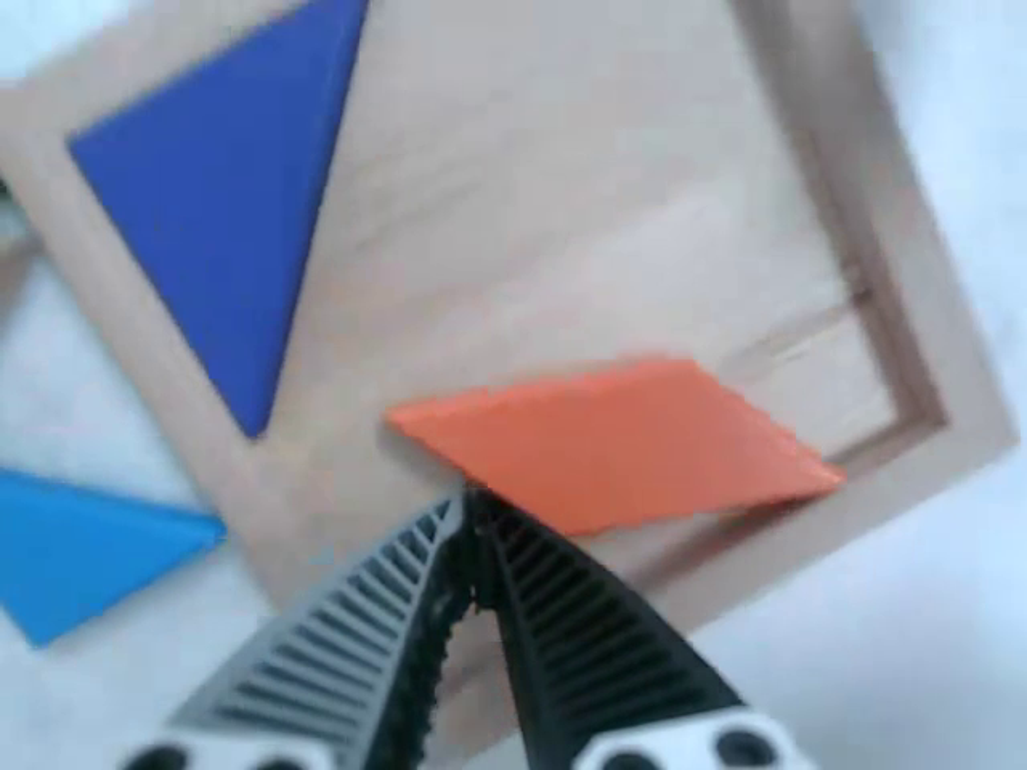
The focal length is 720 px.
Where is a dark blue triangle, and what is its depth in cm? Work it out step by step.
Location: (239, 209)
Endpoints: (74, 161), (316, 220)
Size in the image = sqrt((316 - 74)^2 + (220 - 161)^2) = 249 px
True size: about 3.5 cm
Distance = focal length * true size / size in the image = 720 * 3.5 / 249 = 10.1 cm
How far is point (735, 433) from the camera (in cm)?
11.7
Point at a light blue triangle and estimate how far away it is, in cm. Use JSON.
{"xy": [82, 546], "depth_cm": 11.2}
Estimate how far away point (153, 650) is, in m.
0.124
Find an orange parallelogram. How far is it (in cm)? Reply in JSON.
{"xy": [618, 441], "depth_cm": 11.7}
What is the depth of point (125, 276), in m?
0.108
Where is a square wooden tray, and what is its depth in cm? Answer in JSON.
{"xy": [915, 345], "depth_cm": 11.8}
